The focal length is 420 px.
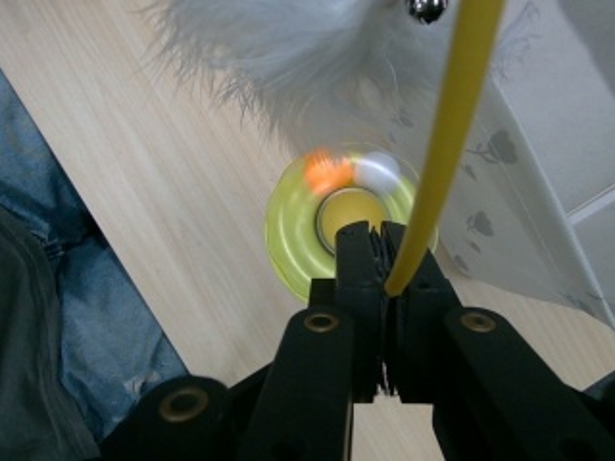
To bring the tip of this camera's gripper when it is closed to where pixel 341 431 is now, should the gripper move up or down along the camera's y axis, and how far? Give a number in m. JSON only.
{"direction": "down", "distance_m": 0.018}

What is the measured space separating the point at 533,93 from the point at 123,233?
1.325 feet

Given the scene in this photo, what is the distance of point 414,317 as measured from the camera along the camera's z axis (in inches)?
3.13

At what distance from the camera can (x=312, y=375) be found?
0.061 meters

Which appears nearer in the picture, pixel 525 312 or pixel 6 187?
pixel 525 312

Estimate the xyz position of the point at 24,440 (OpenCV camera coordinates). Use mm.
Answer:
(-260, 194, 403)

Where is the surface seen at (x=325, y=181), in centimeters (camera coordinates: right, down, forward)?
(0.8, -2.1, 17.6)

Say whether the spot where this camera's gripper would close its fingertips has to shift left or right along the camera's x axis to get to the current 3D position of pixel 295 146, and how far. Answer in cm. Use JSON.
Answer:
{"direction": "left", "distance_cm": 2.8}

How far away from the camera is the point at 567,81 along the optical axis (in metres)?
0.382

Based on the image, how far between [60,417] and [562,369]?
486mm

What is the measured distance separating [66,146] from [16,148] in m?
0.059

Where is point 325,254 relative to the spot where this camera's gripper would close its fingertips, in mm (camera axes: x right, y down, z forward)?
(-9, 4, 67)

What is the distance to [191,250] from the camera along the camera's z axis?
390 millimetres

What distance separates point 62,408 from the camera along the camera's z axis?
1.339 ft

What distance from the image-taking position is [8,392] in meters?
0.385

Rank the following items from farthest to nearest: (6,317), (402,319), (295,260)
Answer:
1. (6,317)
2. (295,260)
3. (402,319)

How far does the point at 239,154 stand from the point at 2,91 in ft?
0.741

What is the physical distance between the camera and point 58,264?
428mm

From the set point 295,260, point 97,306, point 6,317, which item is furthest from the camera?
point 97,306

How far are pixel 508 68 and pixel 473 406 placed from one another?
40.6cm

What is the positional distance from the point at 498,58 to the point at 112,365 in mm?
472

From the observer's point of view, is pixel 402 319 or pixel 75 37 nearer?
pixel 402 319

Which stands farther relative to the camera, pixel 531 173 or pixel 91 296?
pixel 91 296

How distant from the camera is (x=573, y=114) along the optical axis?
0.382 metres

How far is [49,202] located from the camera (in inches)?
17.41

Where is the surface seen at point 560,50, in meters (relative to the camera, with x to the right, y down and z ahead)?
(0.243, -0.173, 0.382)

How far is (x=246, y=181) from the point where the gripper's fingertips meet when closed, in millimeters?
291
